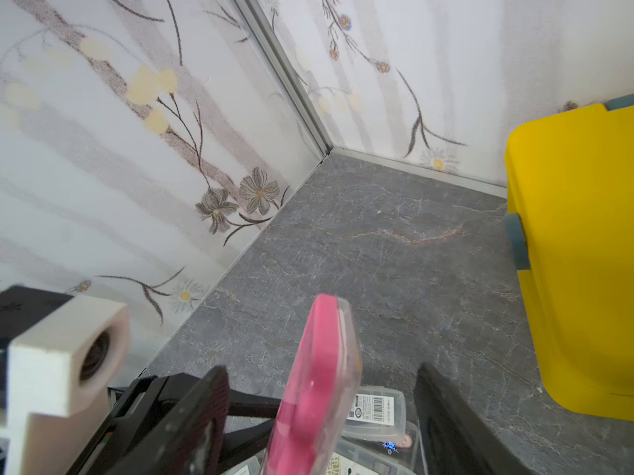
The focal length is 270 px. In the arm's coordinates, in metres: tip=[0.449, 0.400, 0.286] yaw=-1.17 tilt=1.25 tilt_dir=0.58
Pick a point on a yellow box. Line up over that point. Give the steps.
Yellow box: pixel (600, 165)
Going straight down, the gripper lands at: (320, 384)
Gap right in the image ≈ 0.182 m
Gap up in the image ≈ 0.149 m
Image right, in the arm's axes = (cos(yaw), sin(yaw)) = (cos(-1.17), sin(-1.17)) = (0.390, -0.921)
Image up, in the arm's axes = (-sin(yaw), cos(yaw)) = (0.921, 0.390)
Move = gap right * image right + gap up * image up = 0.182 * (0.390, -0.921) + 0.149 * (0.921, 0.390) = (0.208, -0.110) m
Target = tip + move = (0.449, 0.400) + (0.208, -0.110) = (0.657, 0.290) m
Distance to move = sqrt(0.208^2 + (-0.110)^2) = 0.235 m
Lined up already (within 0.02 m)? 0.235 >= 0.02, so no
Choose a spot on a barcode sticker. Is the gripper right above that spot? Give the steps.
Barcode sticker: pixel (372, 408)
Going straight down, the gripper lands at: (320, 384)
Gap right in the image ≈ -0.056 m (measured parallel to the ground, though from here the point appears right of the landing spot)
Gap up in the image ≈ 0.038 m (measured parallel to the ground, though from here the point appears below the landing spot)
Image right, in the arm's axes = (cos(yaw), sin(yaw)) = (cos(-1.17), sin(-1.17)) = (0.390, -0.921)
Image up, in the arm's axes = (-sin(yaw), cos(yaw)) = (0.921, 0.390)
Move = gap right * image right + gap up * image up = -0.056 * (0.390, -0.921) + 0.038 * (0.921, 0.390) = (0.013, 0.066) m
Target = tip + move = (0.449, 0.400) + (0.013, 0.066) = (0.462, 0.466) m
Distance to move = sqrt(0.013^2 + 0.066^2) = 0.067 m
Lined up (within 0.02 m)? 0.067 >= 0.02, so no
